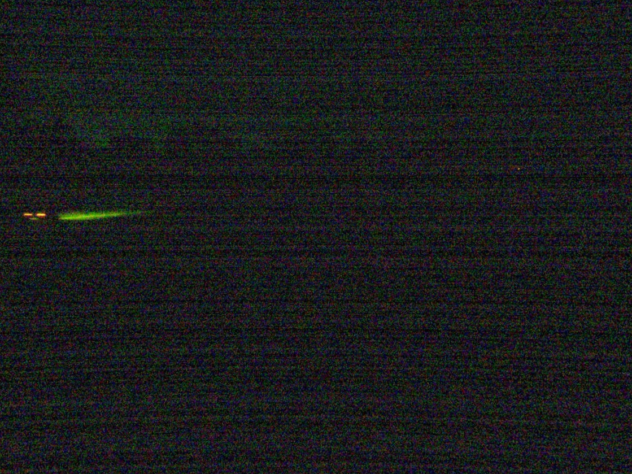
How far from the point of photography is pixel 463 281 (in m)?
12.4

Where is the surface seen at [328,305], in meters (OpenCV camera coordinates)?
(0.17, 0.97, 8.21)

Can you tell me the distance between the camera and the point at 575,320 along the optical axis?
290 inches

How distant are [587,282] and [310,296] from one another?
6.26 m

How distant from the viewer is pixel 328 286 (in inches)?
440

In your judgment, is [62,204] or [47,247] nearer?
[47,247]

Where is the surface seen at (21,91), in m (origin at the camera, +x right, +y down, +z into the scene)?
(-35.73, -16.96, 64.70)

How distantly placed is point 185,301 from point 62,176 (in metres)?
69.5

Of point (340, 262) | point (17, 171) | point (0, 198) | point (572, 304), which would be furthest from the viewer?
point (17, 171)

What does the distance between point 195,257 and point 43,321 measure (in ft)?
31.4

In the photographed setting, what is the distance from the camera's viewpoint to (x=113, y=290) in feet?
33.3

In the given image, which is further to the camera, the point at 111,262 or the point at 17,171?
the point at 17,171

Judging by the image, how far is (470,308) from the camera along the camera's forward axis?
8.69 metres

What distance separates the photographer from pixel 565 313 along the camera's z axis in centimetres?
815

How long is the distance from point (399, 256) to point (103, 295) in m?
9.43

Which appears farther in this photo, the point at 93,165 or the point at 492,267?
the point at 93,165

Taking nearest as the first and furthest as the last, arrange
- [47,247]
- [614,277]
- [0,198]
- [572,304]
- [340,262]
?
[572,304] → [614,277] → [340,262] → [47,247] → [0,198]

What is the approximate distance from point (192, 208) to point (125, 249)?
5669 cm

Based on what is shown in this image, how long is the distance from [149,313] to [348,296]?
10.5ft

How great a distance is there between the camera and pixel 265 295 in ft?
31.0

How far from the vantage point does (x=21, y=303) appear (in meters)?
9.47

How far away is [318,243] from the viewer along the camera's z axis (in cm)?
2295

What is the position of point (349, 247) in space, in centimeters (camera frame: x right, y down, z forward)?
(132, 39, 2242)
